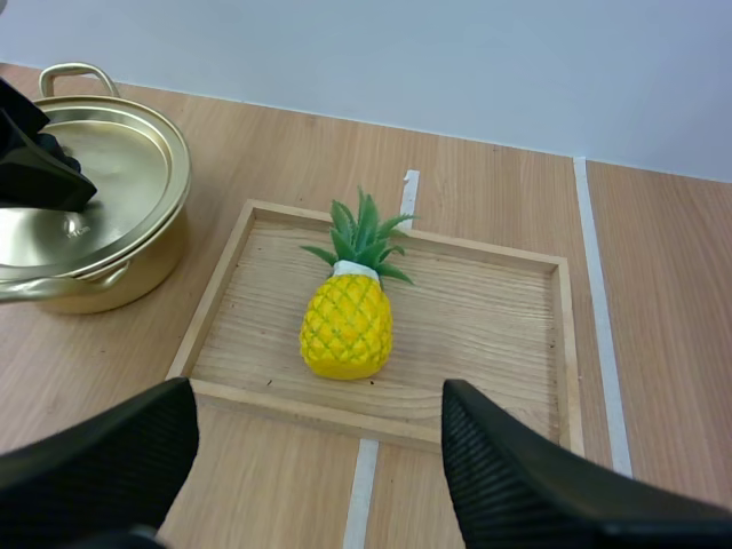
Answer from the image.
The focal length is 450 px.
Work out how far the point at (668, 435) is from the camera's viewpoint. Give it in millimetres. 300
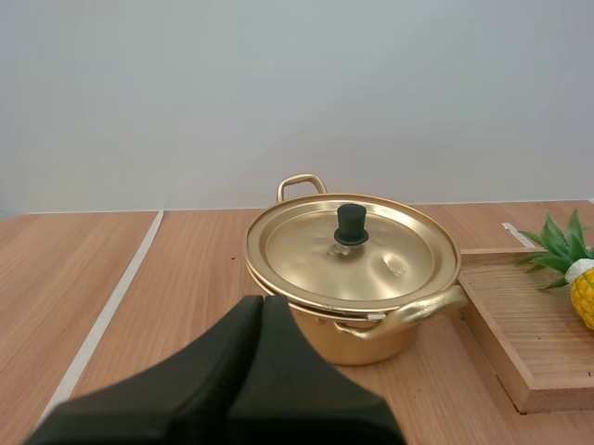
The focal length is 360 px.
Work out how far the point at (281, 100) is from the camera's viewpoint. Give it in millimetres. 429
